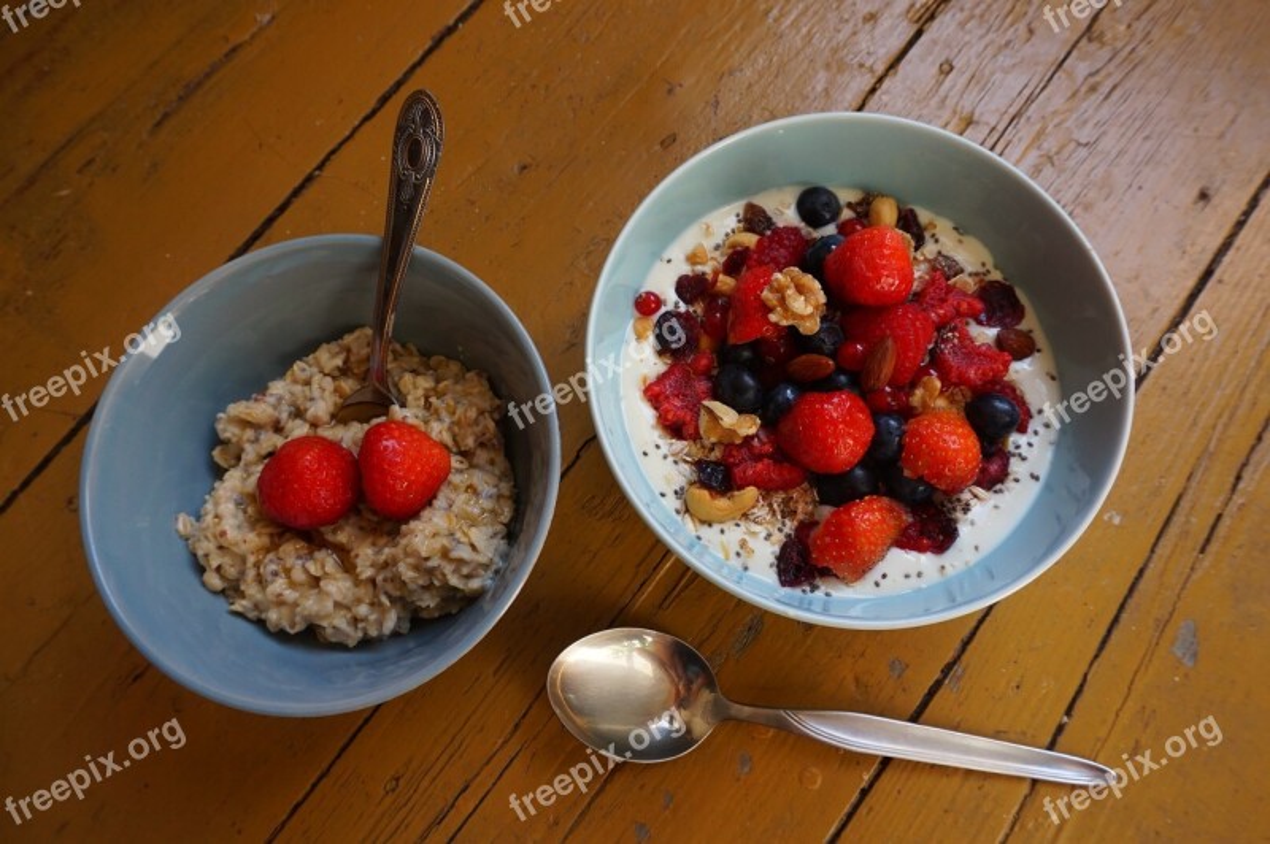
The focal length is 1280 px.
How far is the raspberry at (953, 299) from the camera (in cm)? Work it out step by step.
Endpoints: (925, 280), (979, 317)
Actual size ≈ 2.1 cm
Apparent size = √((979 - 925)² + (317 - 280)²) = 65 px
Distance = focal length × actual size / apparent size = 1280 × 2.1 / 65 = 41.4 cm
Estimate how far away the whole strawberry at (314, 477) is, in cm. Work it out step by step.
Endpoints: (256, 486), (359, 486)
Actual size ≈ 3.0 cm
Apparent size = 359 - 256 = 103 px
Distance = focal length × actual size / apparent size = 1280 × 3.0 / 103 = 37.3 cm
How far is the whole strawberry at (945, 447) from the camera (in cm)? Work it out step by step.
Endpoints: (943, 409), (944, 493)
Actual size ≈ 2.6 cm
Apparent size = √((944 - 943)² + (493 - 409)²) = 84 px
Distance = focal length × actual size / apparent size = 1280 × 2.6 / 84 = 39.6 cm
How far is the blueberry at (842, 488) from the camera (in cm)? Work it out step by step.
Endpoints: (815, 494), (876, 477)
Actual size ≈ 2.0 cm
Apparent size = √((876 - 815)² + (494 - 477)²) = 63 px
Distance = focal length × actual size / apparent size = 1280 × 2.0 / 63 = 40.6 cm
